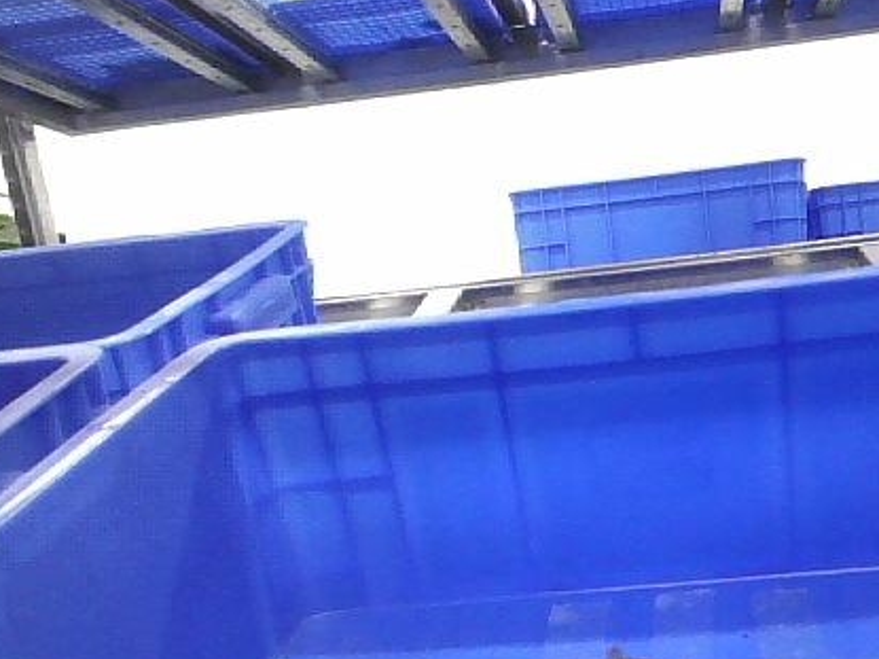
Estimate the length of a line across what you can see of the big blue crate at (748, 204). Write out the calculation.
True size ≈ 42.4 cm
Edges: (517, 233), (803, 199)
Size in the image = sqrt((803 - 517)^2 + (233 - 199)^2) = 288 px
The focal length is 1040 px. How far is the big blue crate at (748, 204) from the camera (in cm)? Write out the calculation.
Distance from the camera = focal length * true size / size in the image = 1040 * 42.4 / 288 = 153.1 cm
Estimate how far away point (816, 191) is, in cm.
183.4
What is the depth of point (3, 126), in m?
2.13
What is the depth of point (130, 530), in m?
0.42
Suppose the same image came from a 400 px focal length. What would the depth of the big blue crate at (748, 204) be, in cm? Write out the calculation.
Distance from the camera = focal length * true size / size in the image = 400 * 42.4 / 288 = 58.9 cm
